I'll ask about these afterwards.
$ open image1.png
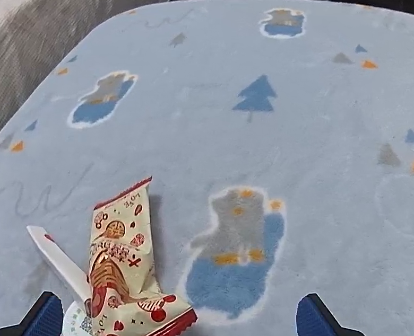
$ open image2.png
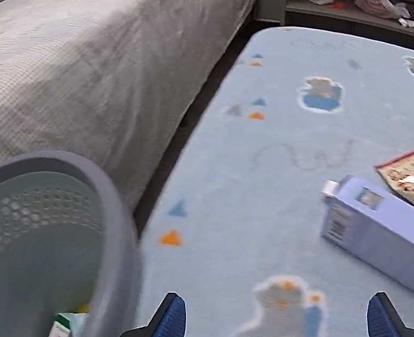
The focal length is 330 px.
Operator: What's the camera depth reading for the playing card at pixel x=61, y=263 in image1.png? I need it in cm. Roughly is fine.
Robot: The playing card at pixel x=61, y=263 in image1.png sits about 18 centimetres away.
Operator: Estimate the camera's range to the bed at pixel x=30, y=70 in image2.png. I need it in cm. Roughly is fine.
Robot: Roughly 43 centimetres.
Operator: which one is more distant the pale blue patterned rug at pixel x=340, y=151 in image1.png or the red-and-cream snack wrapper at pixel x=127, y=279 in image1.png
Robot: The pale blue patterned rug is farther.
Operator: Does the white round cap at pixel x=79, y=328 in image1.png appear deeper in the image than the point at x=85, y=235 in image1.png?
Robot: no
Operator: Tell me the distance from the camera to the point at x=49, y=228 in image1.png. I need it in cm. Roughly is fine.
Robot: About 21 centimetres.
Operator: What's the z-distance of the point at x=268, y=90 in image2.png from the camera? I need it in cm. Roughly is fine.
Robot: I'd estimate 39 centimetres.
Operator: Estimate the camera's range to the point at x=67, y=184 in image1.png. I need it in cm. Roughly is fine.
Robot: 24 centimetres, roughly.
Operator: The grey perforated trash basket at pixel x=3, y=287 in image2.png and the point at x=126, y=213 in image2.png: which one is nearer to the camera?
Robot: the point at x=126, y=213 in image2.png
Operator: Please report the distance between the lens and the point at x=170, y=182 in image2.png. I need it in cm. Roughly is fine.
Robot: Depth: 29 centimetres.
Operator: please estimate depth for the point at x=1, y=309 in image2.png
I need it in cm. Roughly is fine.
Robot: Looks like 33 centimetres.
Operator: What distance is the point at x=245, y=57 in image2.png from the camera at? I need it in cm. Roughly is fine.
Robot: 47 centimetres from the camera.
